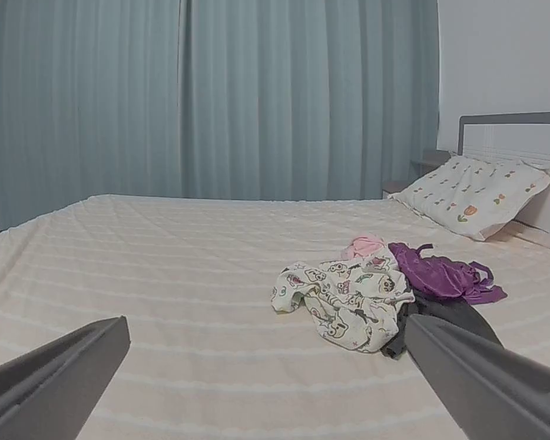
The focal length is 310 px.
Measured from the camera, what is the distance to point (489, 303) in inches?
23.56

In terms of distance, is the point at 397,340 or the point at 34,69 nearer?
the point at 397,340

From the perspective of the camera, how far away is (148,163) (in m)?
1.839

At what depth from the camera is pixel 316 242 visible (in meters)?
0.996

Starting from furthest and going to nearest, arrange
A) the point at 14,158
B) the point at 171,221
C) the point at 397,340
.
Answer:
the point at 14,158
the point at 171,221
the point at 397,340

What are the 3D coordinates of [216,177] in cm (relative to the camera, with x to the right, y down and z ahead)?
(-36.3, -26.2, 185.4)

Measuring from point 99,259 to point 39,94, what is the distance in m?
1.804

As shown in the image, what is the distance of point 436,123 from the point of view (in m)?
1.747

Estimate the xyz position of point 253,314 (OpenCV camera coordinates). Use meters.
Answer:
(-0.042, 0.190, 0.607)

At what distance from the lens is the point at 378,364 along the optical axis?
468mm

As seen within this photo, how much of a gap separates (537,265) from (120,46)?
2.345 meters

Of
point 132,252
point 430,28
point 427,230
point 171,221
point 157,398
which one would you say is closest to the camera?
point 157,398

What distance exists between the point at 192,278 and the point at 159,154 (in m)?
1.316

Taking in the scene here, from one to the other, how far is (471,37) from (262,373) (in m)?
1.767

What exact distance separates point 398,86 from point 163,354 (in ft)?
6.137

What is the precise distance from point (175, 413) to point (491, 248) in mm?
965

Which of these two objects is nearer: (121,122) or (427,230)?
(427,230)

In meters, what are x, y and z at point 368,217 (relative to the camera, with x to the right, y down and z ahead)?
(0.388, -0.005, 1.252)

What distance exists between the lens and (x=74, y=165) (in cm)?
187.3

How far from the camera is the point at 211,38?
161.2 centimetres

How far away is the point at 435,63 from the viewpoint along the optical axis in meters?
1.630

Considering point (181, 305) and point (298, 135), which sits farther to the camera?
point (298, 135)

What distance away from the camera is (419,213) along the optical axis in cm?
127.3
